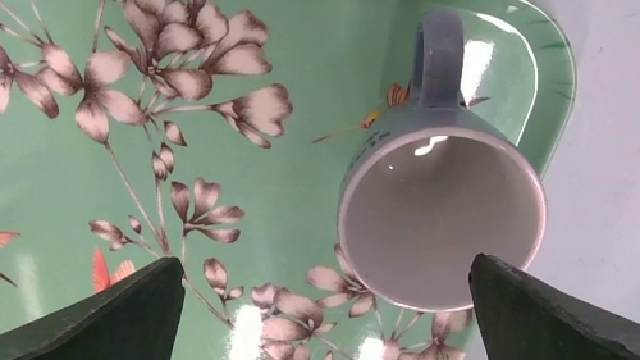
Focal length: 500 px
- Forward gap along the gripper's pointing direction between gripper tips and the tray at (268, 41) in cm? Answer in JSON.
- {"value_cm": 12.3}
- Should the hand be moved left or right to match up with the tray at (268, 41)? Answer in JSON.
- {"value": "left"}
